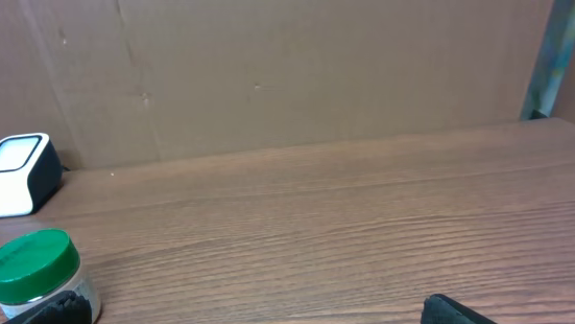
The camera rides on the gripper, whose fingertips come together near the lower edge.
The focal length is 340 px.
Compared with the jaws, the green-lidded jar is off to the left.
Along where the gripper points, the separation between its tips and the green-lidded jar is 13.5 cm.
